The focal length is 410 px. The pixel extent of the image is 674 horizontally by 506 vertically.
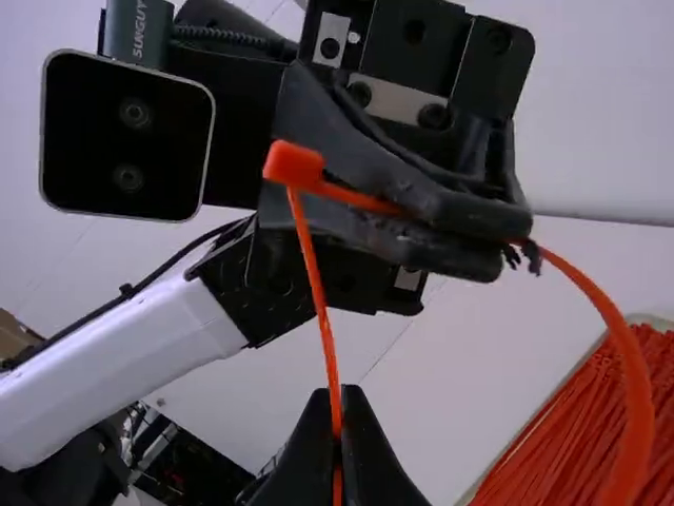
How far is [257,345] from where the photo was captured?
9.06 inches

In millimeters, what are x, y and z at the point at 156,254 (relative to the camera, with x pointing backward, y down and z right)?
(-765, -6, -338)

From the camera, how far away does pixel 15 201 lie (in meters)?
0.71

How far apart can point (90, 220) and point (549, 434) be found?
0.78m

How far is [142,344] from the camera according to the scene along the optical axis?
9.26 inches

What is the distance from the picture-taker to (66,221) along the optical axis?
0.73 m

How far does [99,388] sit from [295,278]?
0.18 metres

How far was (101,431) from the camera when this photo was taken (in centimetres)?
32.0

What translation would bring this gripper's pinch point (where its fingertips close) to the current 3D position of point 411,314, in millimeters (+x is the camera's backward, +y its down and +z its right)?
(-60, -14, 27)

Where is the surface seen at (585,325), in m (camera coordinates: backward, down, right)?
(-0.532, 0.087, 0.320)

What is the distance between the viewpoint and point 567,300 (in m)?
0.58

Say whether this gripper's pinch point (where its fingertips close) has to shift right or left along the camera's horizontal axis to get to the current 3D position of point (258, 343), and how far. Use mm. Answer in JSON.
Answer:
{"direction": "left", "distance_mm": 45}

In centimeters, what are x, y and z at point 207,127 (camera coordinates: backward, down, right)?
(-11.8, -3.8, -3.7)

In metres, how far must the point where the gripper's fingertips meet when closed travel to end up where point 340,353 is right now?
0.78

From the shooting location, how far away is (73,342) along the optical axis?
248mm

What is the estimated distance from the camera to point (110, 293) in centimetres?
76.0

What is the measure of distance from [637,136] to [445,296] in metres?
0.44

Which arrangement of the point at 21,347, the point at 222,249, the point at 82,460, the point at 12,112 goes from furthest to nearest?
the point at 21,347, the point at 12,112, the point at 82,460, the point at 222,249

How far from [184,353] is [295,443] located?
7.44 inches

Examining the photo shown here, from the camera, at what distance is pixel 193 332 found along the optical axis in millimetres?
229

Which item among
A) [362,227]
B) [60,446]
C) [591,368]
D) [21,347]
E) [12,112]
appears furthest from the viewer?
[21,347]

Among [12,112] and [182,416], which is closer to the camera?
[12,112]

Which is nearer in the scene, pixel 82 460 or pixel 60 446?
pixel 60 446

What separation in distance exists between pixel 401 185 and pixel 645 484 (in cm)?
44.2

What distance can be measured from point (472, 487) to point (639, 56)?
505mm

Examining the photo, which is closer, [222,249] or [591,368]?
[222,249]

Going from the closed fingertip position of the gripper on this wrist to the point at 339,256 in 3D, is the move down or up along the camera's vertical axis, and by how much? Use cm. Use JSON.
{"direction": "up", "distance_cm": 3.5}
